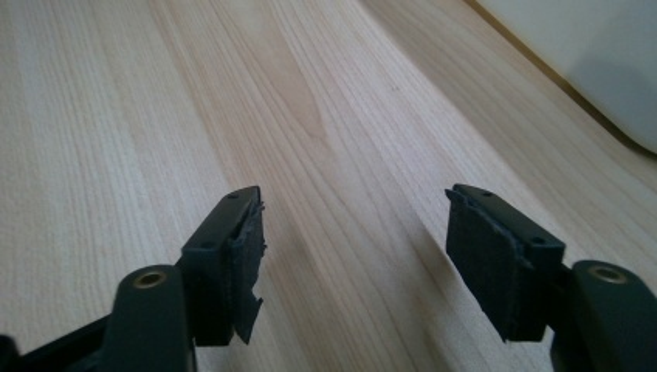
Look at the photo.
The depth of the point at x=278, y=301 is 10.4 cm.
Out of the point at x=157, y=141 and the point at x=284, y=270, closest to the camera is the point at x=284, y=270.
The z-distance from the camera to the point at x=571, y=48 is 12.5 cm.
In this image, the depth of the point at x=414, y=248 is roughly 11.0 cm.
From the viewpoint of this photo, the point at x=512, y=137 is 12.8 cm away.
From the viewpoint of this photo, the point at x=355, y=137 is 12.9 cm away.
